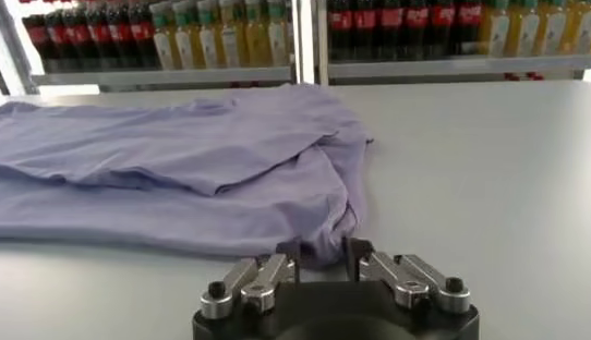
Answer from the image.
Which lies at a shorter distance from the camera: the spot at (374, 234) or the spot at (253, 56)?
Going with the spot at (374, 234).

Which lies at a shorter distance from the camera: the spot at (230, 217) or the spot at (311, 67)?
Going with the spot at (230, 217).

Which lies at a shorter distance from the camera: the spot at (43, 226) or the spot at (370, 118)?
Going with the spot at (43, 226).

